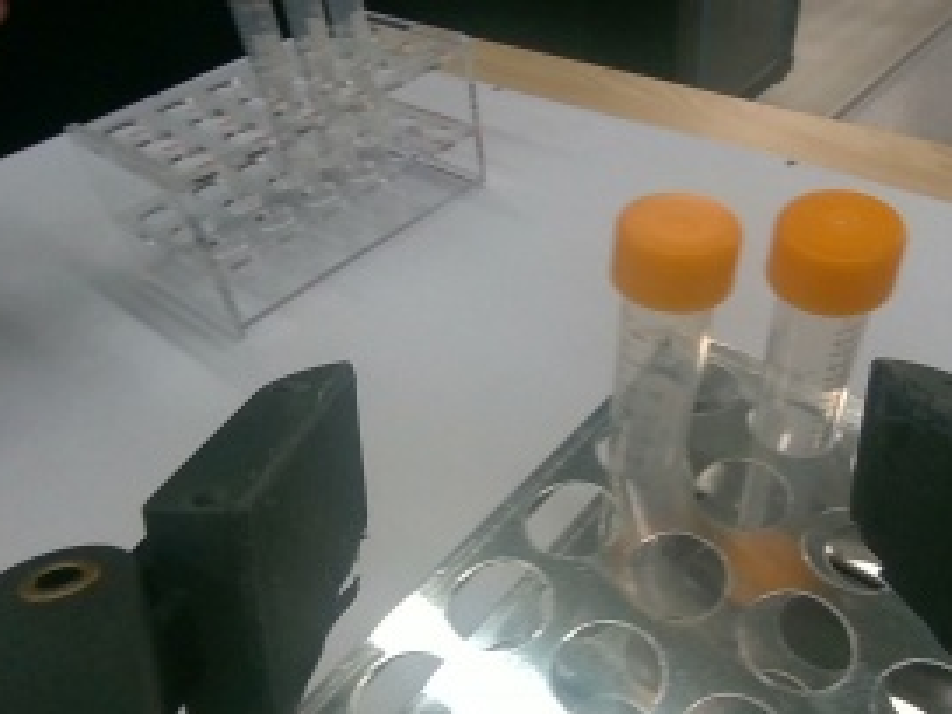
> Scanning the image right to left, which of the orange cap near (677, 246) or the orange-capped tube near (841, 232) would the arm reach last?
the orange cap
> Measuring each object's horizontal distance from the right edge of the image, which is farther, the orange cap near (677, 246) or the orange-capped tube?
the orange cap
